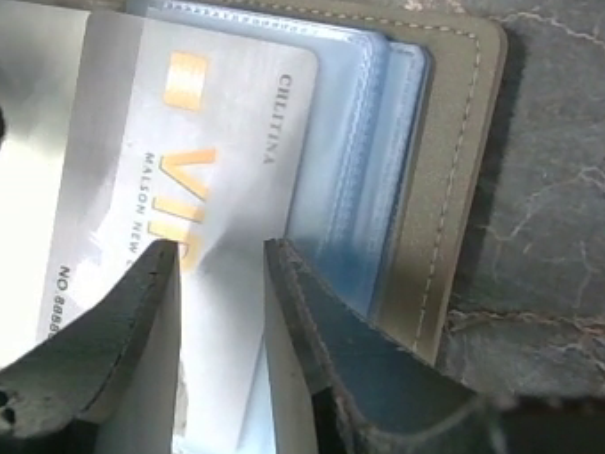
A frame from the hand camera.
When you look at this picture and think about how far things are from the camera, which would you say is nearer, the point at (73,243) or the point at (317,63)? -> the point at (317,63)
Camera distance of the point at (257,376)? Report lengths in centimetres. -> approximately 16.1 cm
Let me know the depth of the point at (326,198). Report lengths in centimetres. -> approximately 14.9 cm
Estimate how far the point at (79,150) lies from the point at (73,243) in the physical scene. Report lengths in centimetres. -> approximately 2.1 cm
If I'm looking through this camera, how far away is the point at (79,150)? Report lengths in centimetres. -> approximately 16.9 cm
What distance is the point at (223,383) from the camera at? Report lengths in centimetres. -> approximately 16.3 cm
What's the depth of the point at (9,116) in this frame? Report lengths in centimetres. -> approximately 17.3 cm
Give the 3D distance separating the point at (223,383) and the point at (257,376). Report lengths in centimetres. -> approximately 0.8 cm
